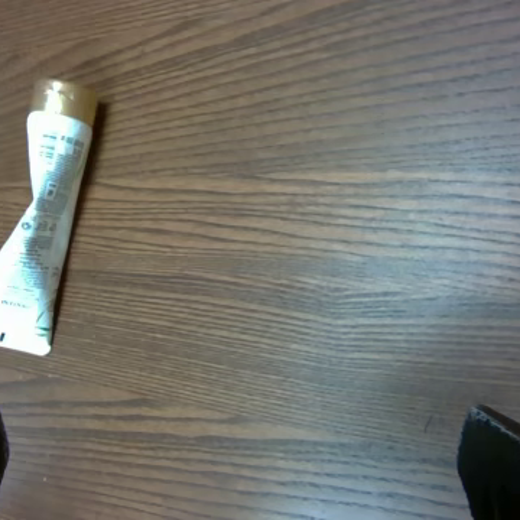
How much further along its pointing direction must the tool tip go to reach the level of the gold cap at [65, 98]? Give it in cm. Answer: 28.6
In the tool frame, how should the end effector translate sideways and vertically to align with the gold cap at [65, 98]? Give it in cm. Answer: left: 12.2, up: 3.5
